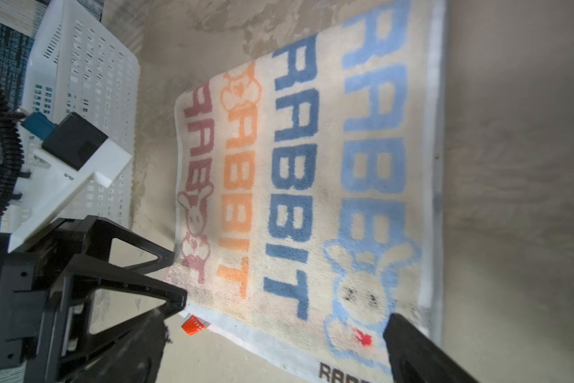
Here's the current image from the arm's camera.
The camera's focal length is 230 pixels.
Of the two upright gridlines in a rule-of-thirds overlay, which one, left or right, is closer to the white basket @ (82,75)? Left.
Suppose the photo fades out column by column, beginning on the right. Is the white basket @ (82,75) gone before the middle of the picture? No.
